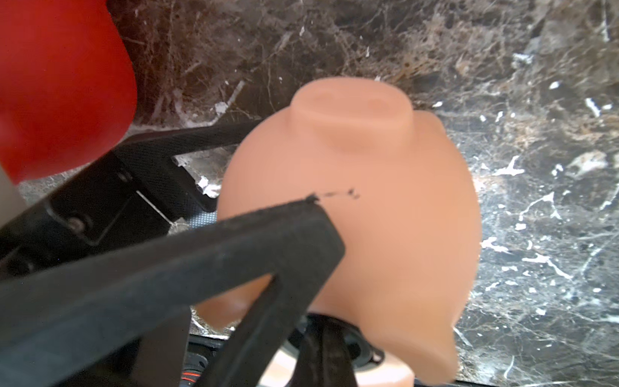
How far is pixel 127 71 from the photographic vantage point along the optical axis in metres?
0.148

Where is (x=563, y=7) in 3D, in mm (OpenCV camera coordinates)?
(109, -75, 101)

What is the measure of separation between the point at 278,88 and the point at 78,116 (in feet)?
0.318

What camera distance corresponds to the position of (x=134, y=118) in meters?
0.190

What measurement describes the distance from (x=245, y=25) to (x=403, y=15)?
0.275 feet

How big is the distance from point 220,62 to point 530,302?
25.0cm

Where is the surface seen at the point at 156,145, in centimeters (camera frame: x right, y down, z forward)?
(-7.6, -2.2, 13.1)

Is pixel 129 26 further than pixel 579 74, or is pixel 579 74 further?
pixel 129 26

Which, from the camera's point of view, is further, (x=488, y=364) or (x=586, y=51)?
(x=488, y=364)

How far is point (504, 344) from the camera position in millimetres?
187

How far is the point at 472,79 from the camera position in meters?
0.121

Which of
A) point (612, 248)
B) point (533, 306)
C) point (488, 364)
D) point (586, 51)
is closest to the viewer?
point (586, 51)

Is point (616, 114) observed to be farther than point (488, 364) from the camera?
No

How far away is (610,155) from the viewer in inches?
4.65

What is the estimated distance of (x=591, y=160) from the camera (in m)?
0.121

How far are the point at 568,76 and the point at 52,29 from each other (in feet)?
0.742

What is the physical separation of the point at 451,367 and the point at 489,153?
11.3 centimetres

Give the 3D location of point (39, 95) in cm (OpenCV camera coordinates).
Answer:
(-11.0, -3.7, 10.9)

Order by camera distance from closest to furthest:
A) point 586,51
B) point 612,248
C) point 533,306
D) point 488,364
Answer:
point 586,51 < point 612,248 < point 533,306 < point 488,364

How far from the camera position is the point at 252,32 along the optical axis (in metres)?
0.142

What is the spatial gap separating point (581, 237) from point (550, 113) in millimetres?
75

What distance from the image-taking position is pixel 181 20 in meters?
0.150

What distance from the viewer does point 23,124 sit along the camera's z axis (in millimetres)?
109
